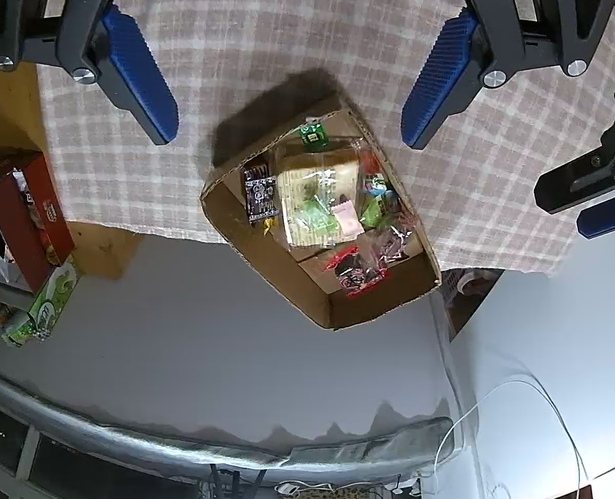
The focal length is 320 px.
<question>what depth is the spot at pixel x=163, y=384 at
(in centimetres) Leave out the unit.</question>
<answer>63.1</answer>
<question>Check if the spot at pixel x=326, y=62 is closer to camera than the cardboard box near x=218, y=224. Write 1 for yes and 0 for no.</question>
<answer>1</answer>
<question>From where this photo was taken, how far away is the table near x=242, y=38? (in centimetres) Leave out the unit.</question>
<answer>23.9</answer>
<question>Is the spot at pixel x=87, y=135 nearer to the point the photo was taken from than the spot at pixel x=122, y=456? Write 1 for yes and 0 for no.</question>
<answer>1</answer>
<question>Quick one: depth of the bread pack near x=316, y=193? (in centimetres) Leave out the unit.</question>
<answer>30.3</answer>
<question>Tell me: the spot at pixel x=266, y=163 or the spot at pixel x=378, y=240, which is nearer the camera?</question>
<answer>spot at pixel x=266, y=163</answer>
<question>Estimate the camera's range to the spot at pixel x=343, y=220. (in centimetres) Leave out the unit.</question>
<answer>33.1</answer>
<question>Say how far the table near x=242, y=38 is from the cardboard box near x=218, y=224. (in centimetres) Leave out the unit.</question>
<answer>18.4</answer>
